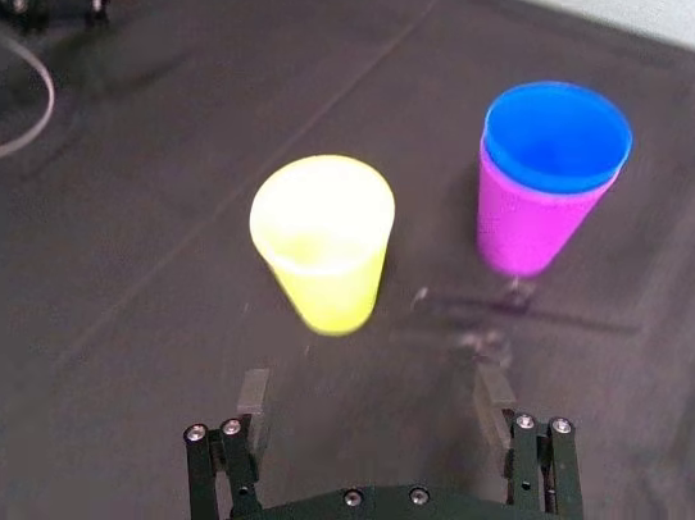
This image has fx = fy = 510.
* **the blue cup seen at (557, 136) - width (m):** 0.063
